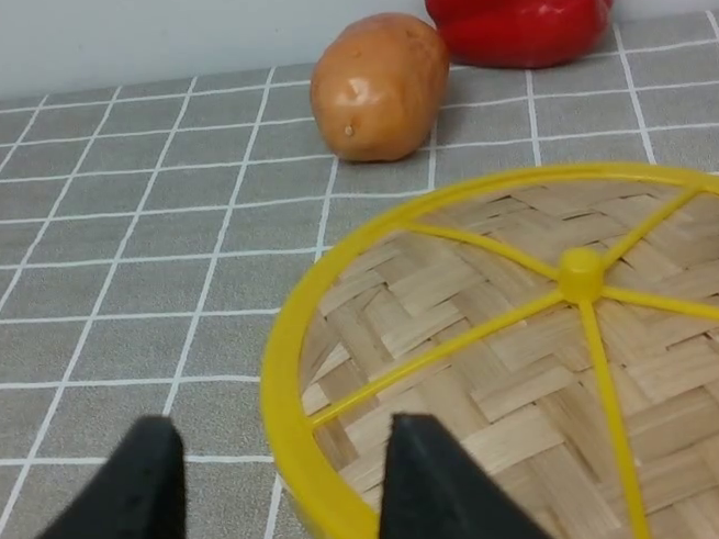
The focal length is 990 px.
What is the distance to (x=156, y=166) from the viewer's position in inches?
19.92

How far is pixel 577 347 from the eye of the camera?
0.319 meters

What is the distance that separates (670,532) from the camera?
0.911 feet

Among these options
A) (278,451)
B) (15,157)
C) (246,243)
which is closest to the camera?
(278,451)

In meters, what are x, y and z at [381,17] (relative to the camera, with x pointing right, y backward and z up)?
(0.011, -0.480, 0.122)

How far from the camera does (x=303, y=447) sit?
32.2 centimetres

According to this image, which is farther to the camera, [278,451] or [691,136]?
[691,136]

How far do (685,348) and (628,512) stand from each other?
5.9cm

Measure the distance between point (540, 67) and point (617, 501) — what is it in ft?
0.956

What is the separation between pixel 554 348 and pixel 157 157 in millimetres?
268

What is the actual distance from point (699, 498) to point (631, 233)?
0.360 ft

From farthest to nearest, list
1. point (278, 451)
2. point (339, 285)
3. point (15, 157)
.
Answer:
1. point (15, 157)
2. point (339, 285)
3. point (278, 451)

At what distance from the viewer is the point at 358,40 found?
1.523ft

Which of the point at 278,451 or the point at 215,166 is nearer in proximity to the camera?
the point at 278,451

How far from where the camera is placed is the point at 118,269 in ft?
1.438

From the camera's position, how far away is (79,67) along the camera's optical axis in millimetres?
581

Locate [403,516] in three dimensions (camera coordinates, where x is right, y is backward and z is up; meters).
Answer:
(0.004, -0.103, -0.025)

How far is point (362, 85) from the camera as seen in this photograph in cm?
44.9

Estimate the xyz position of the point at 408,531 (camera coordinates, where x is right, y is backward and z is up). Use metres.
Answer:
(0.005, -0.101, -0.026)

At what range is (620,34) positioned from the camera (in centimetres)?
54.2

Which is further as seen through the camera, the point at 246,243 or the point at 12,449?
the point at 246,243

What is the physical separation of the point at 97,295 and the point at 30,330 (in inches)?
1.27

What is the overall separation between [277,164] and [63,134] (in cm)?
14.1
